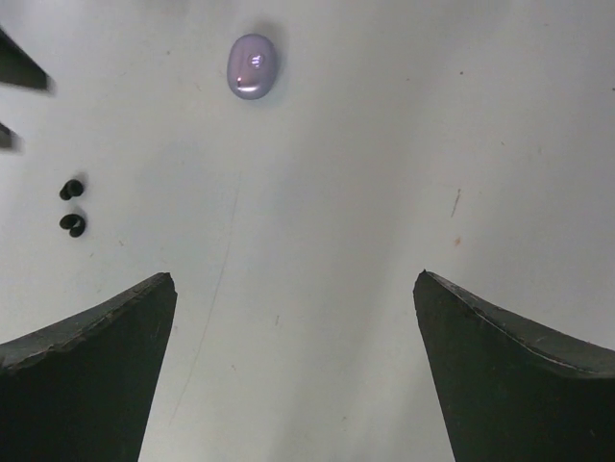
From this vantage point, how far off is pixel (542, 69)? Answer in meters. Format: JSON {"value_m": 0.367}
Tell me the distance from the camera to pixel (120, 84). Answer in meters. Format: JSON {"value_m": 0.453}
Could you estimate how far pixel (310, 252) is from the camera? Answer in meters. Format: JSON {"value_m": 0.390}
Does pixel (332, 161) or pixel (13, 146) sit farther from the camera? Format: JSON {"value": "pixel (332, 161)"}
